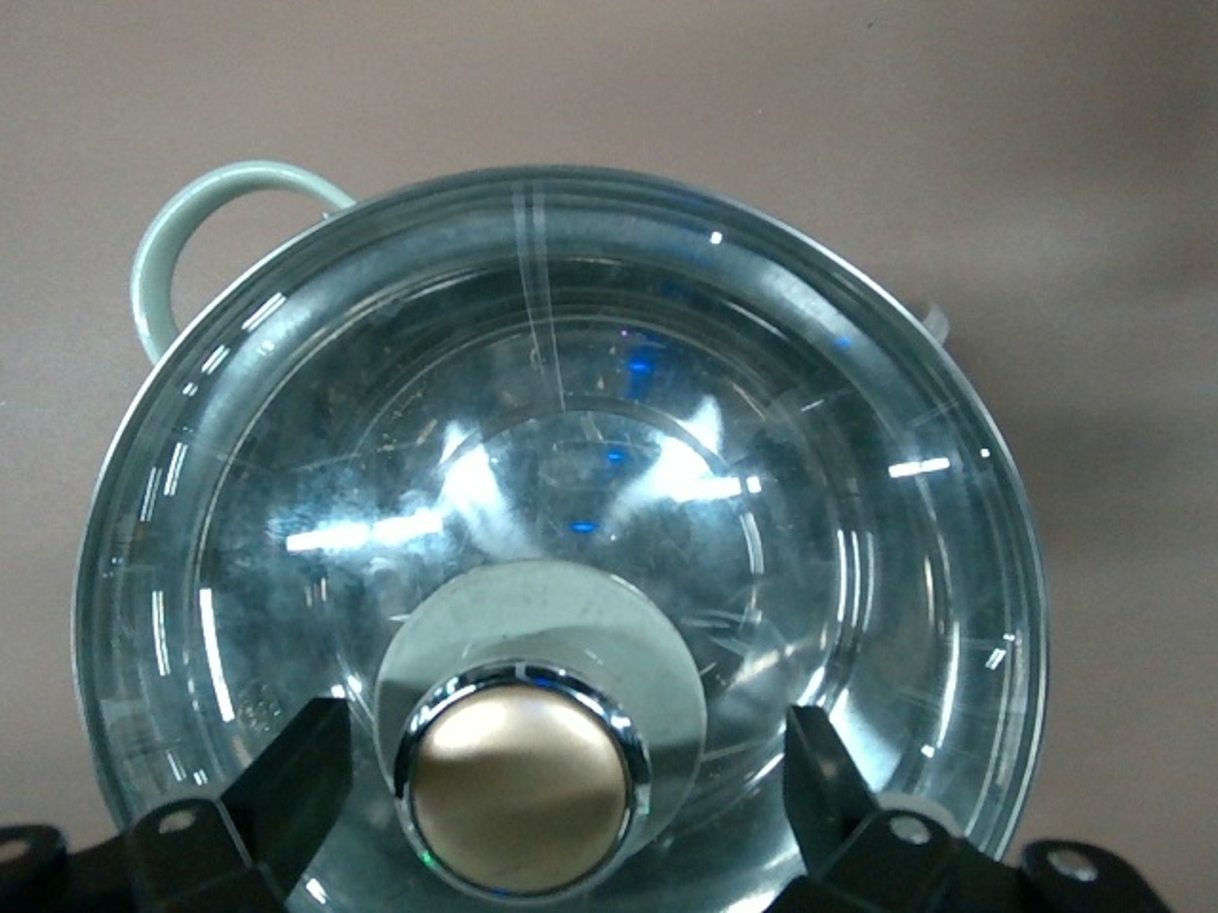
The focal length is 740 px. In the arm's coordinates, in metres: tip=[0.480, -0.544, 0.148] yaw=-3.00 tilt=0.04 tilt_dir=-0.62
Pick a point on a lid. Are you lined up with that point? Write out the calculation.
Lid: pixel (573, 476)
Going straight down, the gripper lands at: (568, 743)
Error right in the image ≈ -0.001 m
Error up in the image ≈ 0.057 m
Image right, in the arm's axes = (cos(yaw), sin(yaw)) = (cos(-3.00), sin(-3.00)) = (-0.990, -0.141)
Image up, in the arm's axes = (-sin(yaw), cos(yaw)) = (0.141, -0.990)
Move = error right × image right + error up × image up = -0.001 × (-0.990, -0.141) + 0.057 × (0.141, -0.990) = (0.009, -0.056) m
Goal = tip + move = (0.480, -0.544) + (0.009, -0.056) = (0.489, -0.600) m
Distance to move = √(0.009² + (-0.056)²) = 0.057 m
Lined up (within 0.02 m)? 0.057 ≥ 0.02, so no
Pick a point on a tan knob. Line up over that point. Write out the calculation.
Tan knob: pixel (516, 775)
Going straight down, the gripper lands at: (568, 743)
Error right in the image ≈ -0.005 m
Error up in the image ≈ 0.012 m (measured parallel to the ground, though from here the point appears below the landing spot)
Image right, in the arm's axes = (cos(yaw), sin(yaw)) = (cos(-3.00), sin(-3.00)) = (-0.990, -0.141)
Image up, in the arm's axes = (-sin(yaw), cos(yaw)) = (0.141, -0.990)
Move = error right × image right + error up × image up = -0.005 × (-0.990, -0.141) + 0.012 × (0.141, -0.990) = (0.007, -0.011) m
Goal = tip + move = (0.480, -0.544) + (0.007, -0.011) = (0.487, -0.555) m
Distance to move = √(0.007² + (-0.011)²) = 0.013 m
Already lined up (within 0.02 m)? 0.013 < 0.02, so yes
